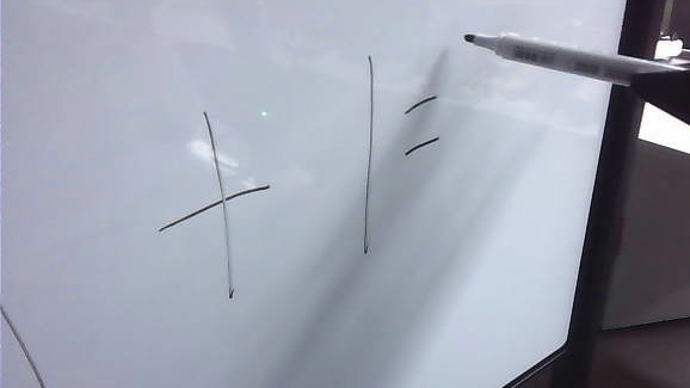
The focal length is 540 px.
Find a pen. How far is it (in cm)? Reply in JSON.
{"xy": [616, 69], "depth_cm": 30.3}
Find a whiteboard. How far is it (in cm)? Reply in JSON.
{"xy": [179, 380], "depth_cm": 31.3}
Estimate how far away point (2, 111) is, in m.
0.212
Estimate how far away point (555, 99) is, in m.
0.438
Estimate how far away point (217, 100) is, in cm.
26.6
